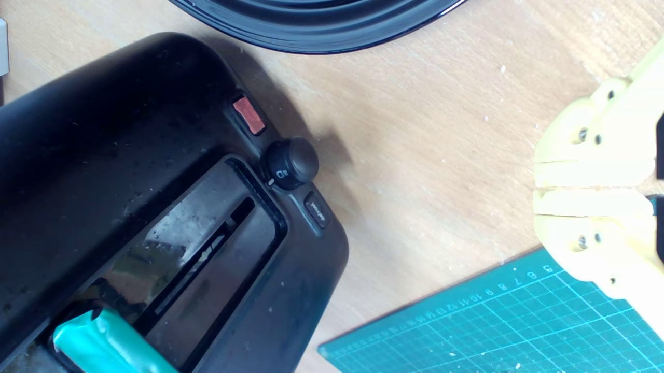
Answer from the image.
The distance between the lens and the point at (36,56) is 435 millimeters.
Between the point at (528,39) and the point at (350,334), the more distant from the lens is the point at (350,334).
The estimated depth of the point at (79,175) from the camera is 186 millimeters.
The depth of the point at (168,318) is 199 millimeters.
